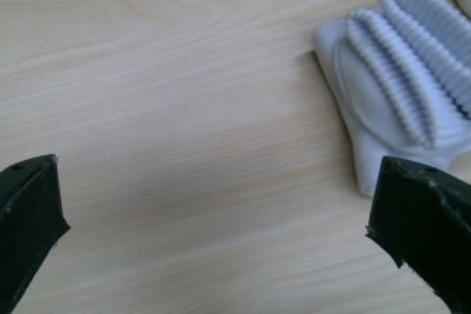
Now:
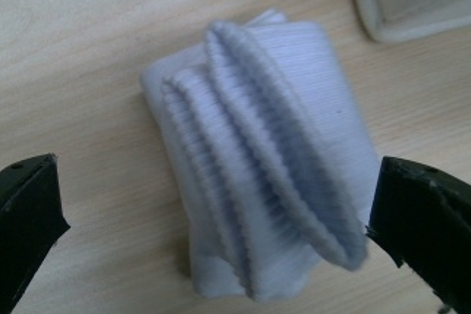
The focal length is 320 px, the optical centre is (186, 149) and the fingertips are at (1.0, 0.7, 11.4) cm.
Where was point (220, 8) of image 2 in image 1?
[356, 4]
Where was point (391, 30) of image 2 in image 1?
out of view
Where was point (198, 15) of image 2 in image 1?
[340, 8]
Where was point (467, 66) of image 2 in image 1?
out of view
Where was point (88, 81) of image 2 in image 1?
[268, 46]
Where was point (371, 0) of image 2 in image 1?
out of view
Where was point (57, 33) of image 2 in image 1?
[249, 16]
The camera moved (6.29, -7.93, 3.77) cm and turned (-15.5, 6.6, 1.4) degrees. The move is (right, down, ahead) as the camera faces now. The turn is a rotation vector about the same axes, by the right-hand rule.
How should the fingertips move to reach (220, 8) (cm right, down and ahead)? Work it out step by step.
Match in image 1: (356, 4)
Lens distortion: small
Without the rotation = (356, 4) rotated by (15.5, -6.6, -1.4) degrees = (332, -110)
Shift in y = -110 − 8 = -118 px
Pixels from centre = -110 − 149 = -259 px
Depth = (focal length × move down − pixels from centre × move ahead) ÷ shift = (320 × (-7.93) − (-259) × 3.77) ÷ (-118) = (-2537.6 − (-976.43)) ÷ (-118) = -1561.17 ÷ (-118) = 13.2 cm
Right of the camera = (x − centre x) × depth ÷ focal length = (220 − 186) × 13.2 ÷ 320 = 1.4 cm
Down from the camera = (y − centre y) × depth ÷ focal length = (8 − 149) × 13.2 ÷ 320 = -5.8 cm
Offset = (right, down, depth) − fingertips = (1.4, -5.8, 13.2) − (1.0, 0.7, 11.4) = (0.4, -6.5, 1.8) cm
Between the fingers? no
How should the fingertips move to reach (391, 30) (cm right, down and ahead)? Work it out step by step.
Match in image 1: out of view, so can't triangulate
Depth ≈ 12.9 cm
Right of the camera = (x − centre x) × depth ÷ focal length = (391 − 186) × 12.9 ÷ 320 = 8.3 cm
Down from the camera = (y − centre y) × depth ÷ focal length = (30 − 149) × 12.9 ÷ 320 = -4.8 cm
Offset = (right, down, depth) − fingertips = (8.3, -4.8, 12.9) − (1.0, 0.7, 11.4) = (7.3, -5.5, 1.5) cm
Between the fingers? no
